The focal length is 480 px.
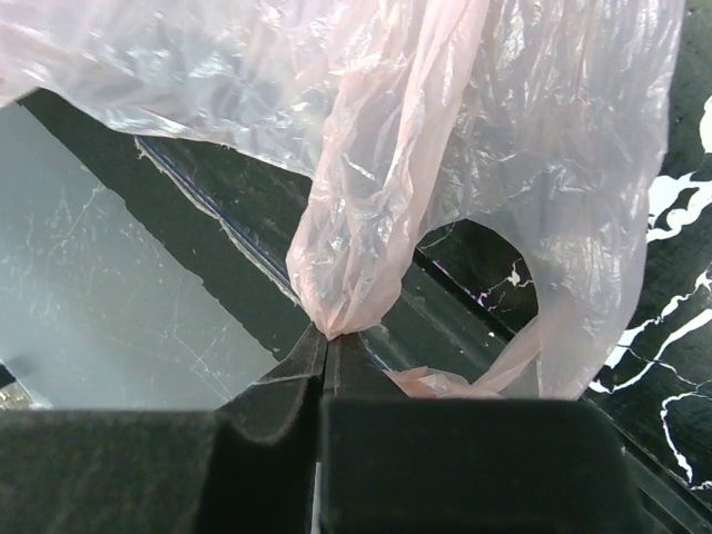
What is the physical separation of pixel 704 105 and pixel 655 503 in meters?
0.160

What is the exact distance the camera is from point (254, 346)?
0.310 meters

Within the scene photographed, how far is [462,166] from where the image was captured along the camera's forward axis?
18.4 centimetres

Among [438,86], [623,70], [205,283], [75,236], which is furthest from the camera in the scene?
[75,236]

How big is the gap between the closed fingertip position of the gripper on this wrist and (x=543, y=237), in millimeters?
94

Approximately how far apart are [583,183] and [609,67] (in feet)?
0.127

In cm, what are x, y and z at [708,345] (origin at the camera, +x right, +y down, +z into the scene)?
(12.9, 2.9, 17.4)

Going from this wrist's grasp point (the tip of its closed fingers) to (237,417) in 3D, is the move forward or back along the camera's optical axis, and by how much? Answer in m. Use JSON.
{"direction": "back", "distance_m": 0.077}

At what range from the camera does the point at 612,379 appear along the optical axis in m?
0.197

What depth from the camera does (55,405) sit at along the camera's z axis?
53.8cm

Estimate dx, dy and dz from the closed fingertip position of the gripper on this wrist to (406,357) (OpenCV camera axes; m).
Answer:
(0.034, 0.028, 0.102)

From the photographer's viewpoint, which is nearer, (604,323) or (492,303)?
(604,323)

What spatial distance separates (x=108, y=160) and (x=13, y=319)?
0.303 m

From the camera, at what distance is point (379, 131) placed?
0.136 meters

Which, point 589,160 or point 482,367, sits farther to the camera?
point 482,367

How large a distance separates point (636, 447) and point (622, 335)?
5.4 centimetres

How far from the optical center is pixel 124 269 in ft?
1.183

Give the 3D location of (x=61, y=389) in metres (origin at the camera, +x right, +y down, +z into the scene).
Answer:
(-0.315, 0.131, 0.509)

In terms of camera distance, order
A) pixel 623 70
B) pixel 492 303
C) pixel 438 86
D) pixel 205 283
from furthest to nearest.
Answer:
pixel 205 283 > pixel 492 303 > pixel 623 70 > pixel 438 86

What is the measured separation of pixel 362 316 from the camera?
134 millimetres

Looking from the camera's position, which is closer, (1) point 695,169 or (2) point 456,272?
(1) point 695,169

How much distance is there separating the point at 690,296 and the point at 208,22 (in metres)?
0.234

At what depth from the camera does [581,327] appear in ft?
0.606

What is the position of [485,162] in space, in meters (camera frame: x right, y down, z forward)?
(0.049, -0.039, 0.182)

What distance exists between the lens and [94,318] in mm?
413

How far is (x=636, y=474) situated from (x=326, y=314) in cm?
16.8

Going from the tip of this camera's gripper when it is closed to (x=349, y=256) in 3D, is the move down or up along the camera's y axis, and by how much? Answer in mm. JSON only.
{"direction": "up", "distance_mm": 22}
